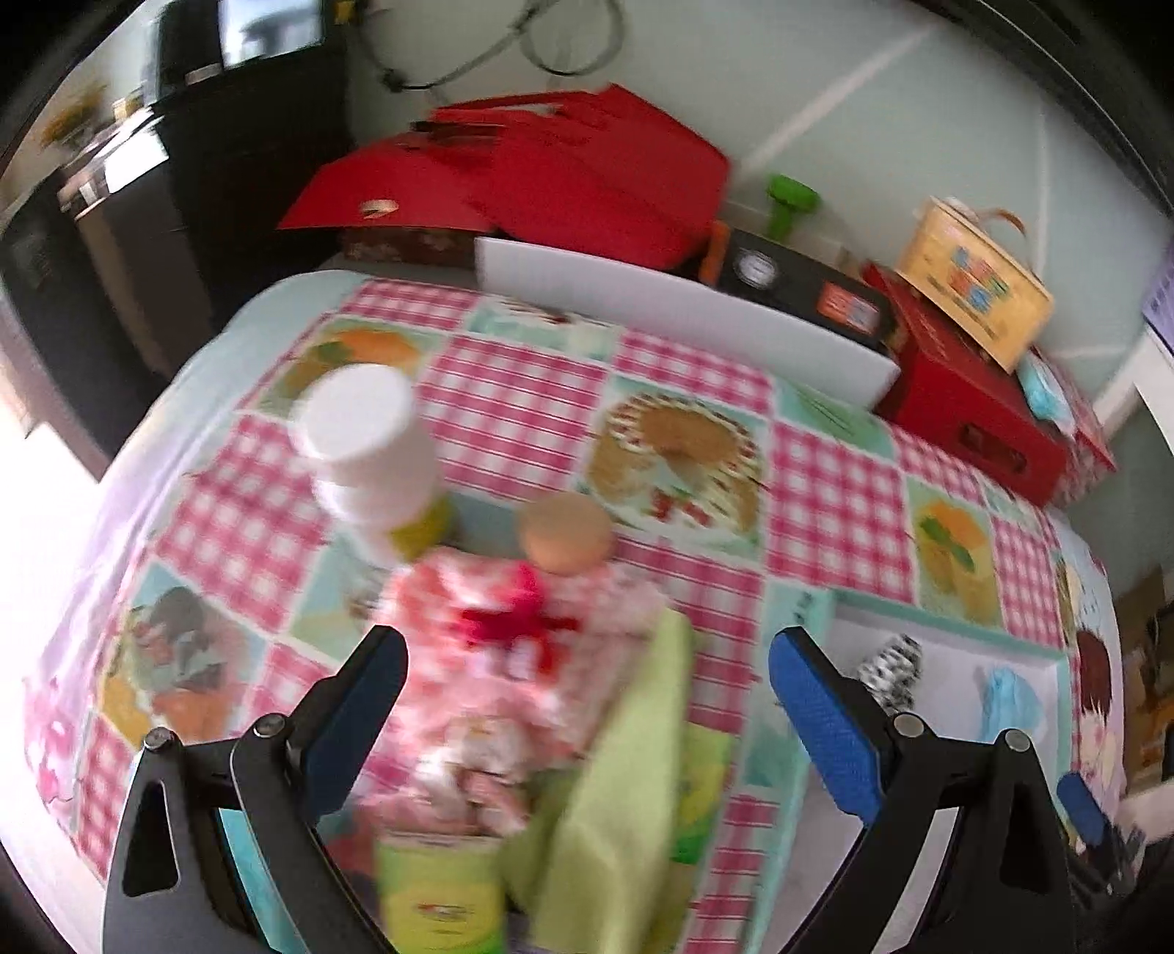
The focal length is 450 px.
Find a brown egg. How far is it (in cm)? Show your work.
Position in the image: (566, 533)
Endpoints: (519, 541), (612, 525)
Span in pixels = √((612 - 519)² + (541 - 525)²) = 94 px
True span ≈ 4.9 cm
Distance = focal length · true span / span in pixels = 450 · 4.9 / 94 = 23.5 cm
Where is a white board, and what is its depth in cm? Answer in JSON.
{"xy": [683, 323], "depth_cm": 37.0}
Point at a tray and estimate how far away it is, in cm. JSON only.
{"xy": [947, 632], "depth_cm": 21.2}
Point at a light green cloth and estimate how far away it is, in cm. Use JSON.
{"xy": [624, 800], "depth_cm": 14.8}
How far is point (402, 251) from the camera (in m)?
0.511
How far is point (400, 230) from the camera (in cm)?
48.2
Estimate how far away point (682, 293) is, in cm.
35.1
